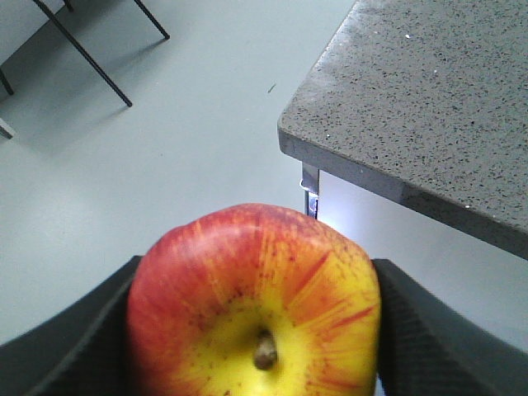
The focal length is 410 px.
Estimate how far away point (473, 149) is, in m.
0.323
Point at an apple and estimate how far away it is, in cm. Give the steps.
Location: (253, 301)
Edges: (128, 299), (379, 299)
Span in the image = 379 - 128 = 251 px
Actual span ~ 6.0 cm
Distance from the camera = focal length * actual span / span in the image = 410 * 6.0 / 251 = 9.8 cm
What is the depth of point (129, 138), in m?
1.400
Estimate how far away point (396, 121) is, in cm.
34.3
